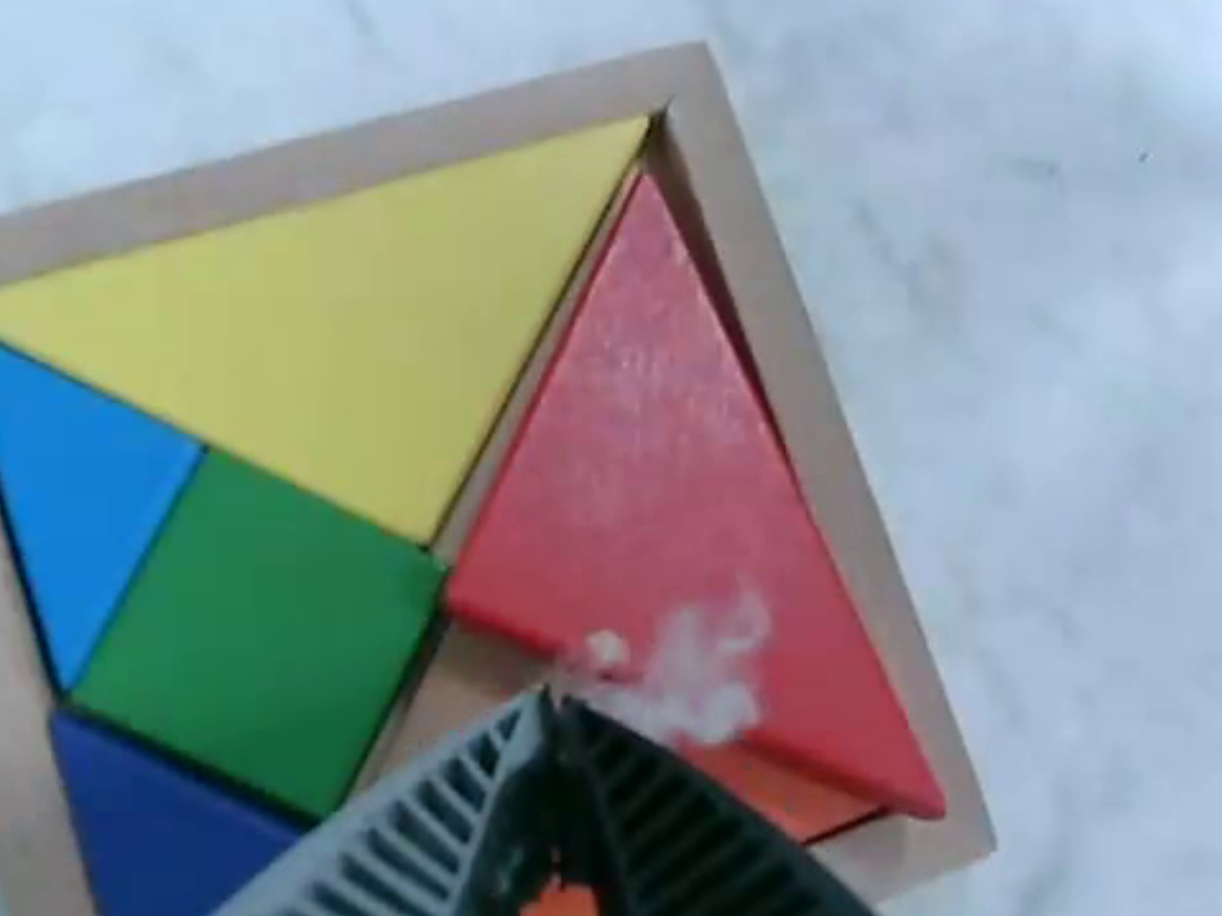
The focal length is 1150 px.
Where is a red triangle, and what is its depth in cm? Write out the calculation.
Location: (641, 501)
Opposite edges: (500, 631), (798, 493)
Size in pixels = sqrt((798 - 500)^2 + (631 - 493)^2) = 328 px
True size: about 4.5 cm
Distance from the camera = focal length * true size / size in pixels = 1150 * 4.5 / 328 = 15.8 cm
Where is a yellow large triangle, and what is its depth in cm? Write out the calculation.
Location: (343, 340)
Opposite edges: (294, 210), (376, 518)
Size in pixels = sqrt((376 - 294)^2 + (518 - 210)^2) = 319 px
True size: about 4.4 cm
Distance from the camera = focal length * true size / size in pixels = 1150 * 4.4 / 319 = 15.9 cm
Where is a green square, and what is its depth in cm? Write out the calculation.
Location: (261, 639)
Opposite edges: (202, 760), (328, 507)
Size in pixels = sqrt((328 - 202)^2 + (760 - 507)^2) = 283 px
True size: about 3.6 cm
Distance from the camera = focal length * true size / size in pixels = 1150 * 3.6 / 283 = 14.6 cm
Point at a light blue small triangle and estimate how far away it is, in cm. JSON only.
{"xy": [93, 473], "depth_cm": 15.0}
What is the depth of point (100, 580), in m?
0.148
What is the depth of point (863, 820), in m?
0.154
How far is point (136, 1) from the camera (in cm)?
16.9
